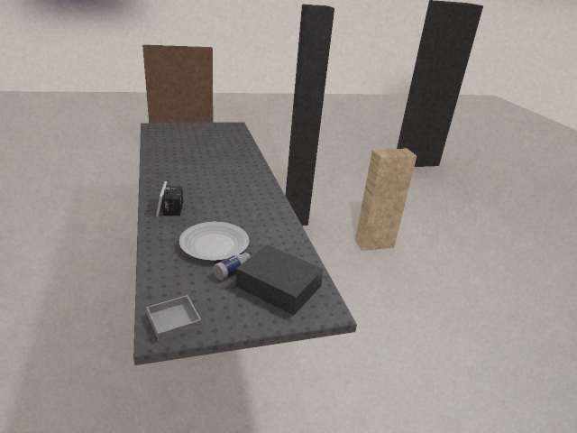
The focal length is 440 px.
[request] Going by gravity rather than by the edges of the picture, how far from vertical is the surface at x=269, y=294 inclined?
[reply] 0°
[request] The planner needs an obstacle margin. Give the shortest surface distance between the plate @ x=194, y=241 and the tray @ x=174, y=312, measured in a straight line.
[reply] 16 cm
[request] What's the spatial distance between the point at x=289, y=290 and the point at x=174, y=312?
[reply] 29 cm
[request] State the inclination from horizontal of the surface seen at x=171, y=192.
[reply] 0°
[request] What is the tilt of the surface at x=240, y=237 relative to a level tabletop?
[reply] 24°
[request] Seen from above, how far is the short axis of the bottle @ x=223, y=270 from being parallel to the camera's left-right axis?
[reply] 40°
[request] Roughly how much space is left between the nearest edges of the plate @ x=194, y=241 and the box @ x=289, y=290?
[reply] 6 cm
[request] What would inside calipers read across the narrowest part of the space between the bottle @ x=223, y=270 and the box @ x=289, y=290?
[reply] 2 cm
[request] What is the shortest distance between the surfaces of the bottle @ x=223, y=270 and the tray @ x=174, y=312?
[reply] 12 cm
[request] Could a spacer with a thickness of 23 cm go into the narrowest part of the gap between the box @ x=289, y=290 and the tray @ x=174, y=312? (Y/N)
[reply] N
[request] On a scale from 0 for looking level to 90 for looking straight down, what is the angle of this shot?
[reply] 30°
